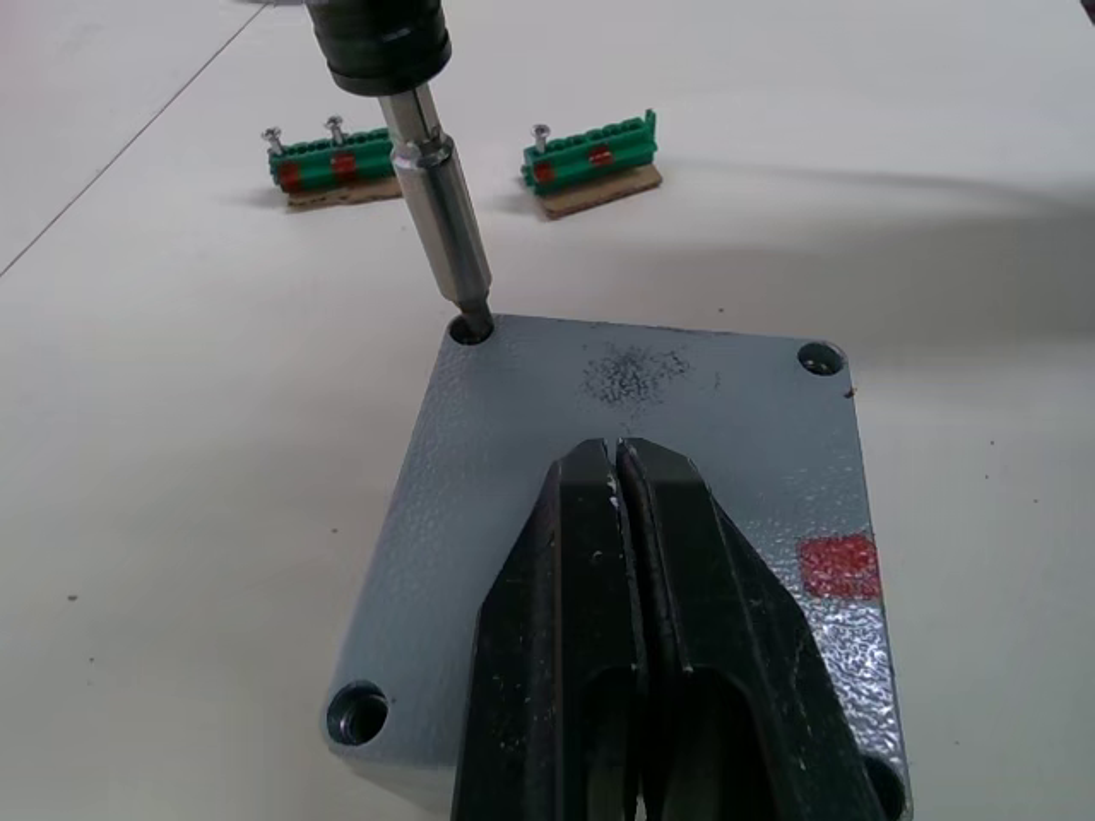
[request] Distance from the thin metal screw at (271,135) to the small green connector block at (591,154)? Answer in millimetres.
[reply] 111
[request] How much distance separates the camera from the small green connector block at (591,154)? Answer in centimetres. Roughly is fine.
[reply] 23
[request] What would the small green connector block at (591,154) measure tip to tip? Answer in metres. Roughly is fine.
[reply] 0.05
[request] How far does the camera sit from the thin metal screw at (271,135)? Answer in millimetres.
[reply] 231
